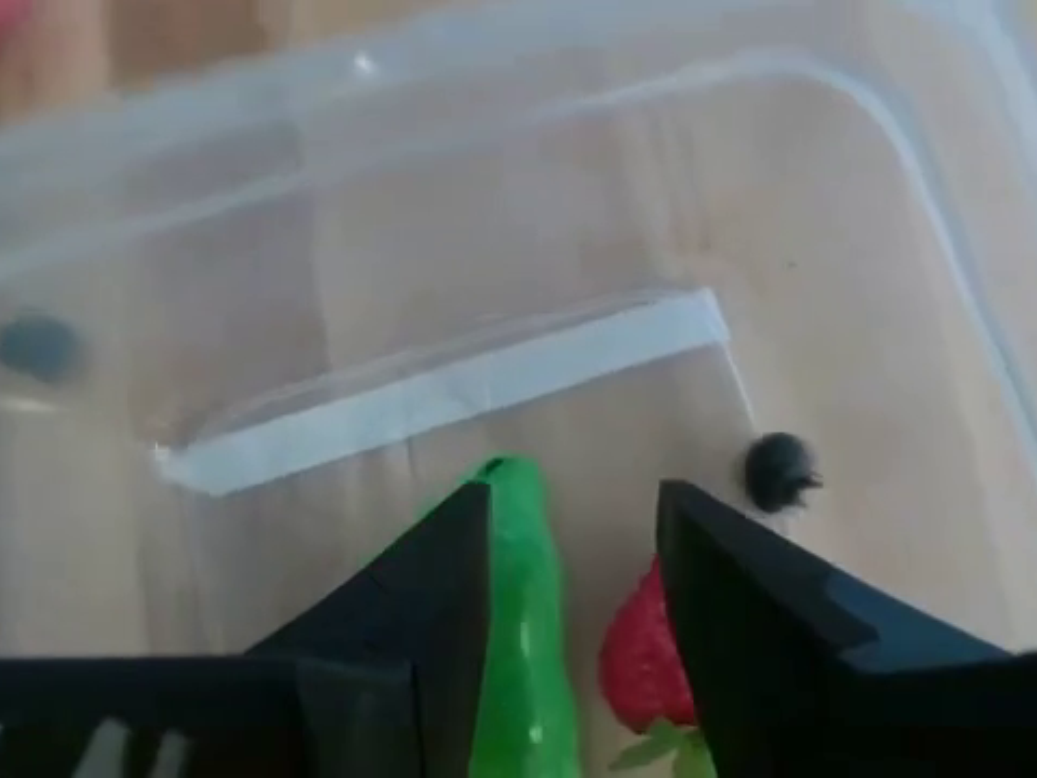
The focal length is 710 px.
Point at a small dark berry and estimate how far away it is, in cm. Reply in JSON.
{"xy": [778, 476], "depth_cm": 14.1}
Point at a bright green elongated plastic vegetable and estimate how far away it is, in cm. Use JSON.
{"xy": [526, 725], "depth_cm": 12.1}
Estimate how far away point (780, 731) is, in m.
0.07
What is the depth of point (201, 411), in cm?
15.1
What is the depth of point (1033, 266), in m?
0.16
